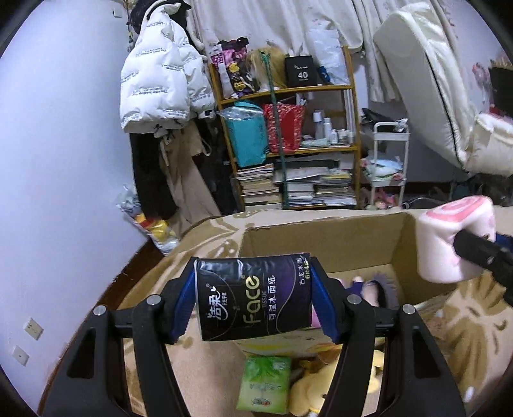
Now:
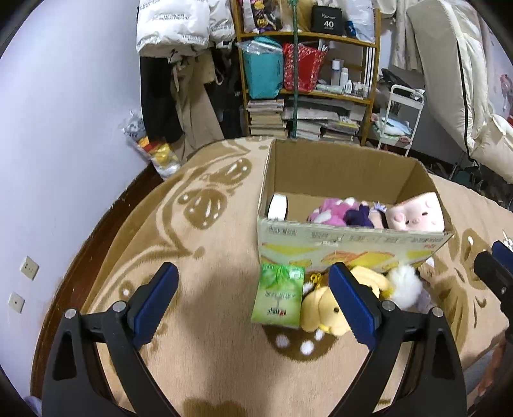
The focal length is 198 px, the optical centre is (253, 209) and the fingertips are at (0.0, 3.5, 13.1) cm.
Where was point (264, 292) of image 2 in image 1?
[248, 383]
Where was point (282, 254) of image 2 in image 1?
[263, 349]
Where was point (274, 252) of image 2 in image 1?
[254, 349]
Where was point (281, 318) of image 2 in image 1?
[266, 407]
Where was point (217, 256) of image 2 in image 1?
[205, 346]
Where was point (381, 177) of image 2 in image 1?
[370, 243]
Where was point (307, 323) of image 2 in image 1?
[296, 407]
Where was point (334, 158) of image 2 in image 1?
[314, 234]
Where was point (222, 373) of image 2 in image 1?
out of view
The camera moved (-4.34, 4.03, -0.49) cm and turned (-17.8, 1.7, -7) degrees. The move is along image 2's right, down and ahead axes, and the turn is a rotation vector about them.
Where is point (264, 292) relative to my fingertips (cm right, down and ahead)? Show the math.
Same point in image 1: (248, 383)
Lens distortion: too large to triangulate
Depth: about 21.2 cm
Right of the camera: about 1.3 cm
Down from the camera: about 9.4 cm
From the fingertips = (right, down, depth) - fingertips = (1.3, 9.4, 21.2) - (0.0, 3.5, 13.1) = (1.3, 5.9, 8.1) cm
Between the fingers? no
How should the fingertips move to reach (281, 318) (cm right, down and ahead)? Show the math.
Same point in image 1: (266, 407)
Lens distortion: too large to triangulate
Depth: about 18.8 cm
Right of the camera: about 3.0 cm
Down from the camera: about 11.7 cm
From the fingertips = (right, down, depth) - fingertips = (3.0, 11.7, 18.8) - (0.0, 3.5, 13.1) = (3.0, 8.2, 5.7) cm
Between the fingers? no
